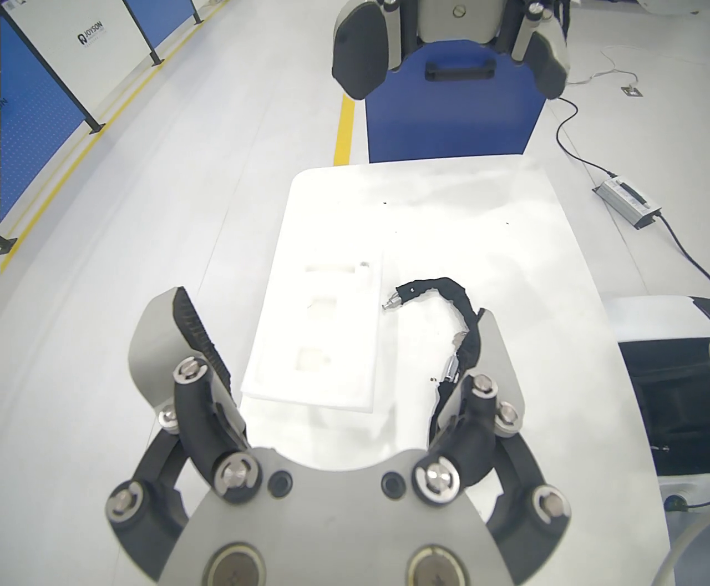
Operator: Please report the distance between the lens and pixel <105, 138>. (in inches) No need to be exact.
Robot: about 91 inches
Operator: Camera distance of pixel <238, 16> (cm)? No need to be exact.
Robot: about 348 centimetres
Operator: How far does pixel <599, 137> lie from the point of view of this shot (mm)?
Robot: about 1426 millimetres
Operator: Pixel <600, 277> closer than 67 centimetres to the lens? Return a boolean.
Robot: false
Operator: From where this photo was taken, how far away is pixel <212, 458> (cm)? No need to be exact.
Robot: about 6 centimetres
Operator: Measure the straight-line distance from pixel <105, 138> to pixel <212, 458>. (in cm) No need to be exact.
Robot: about 348 centimetres
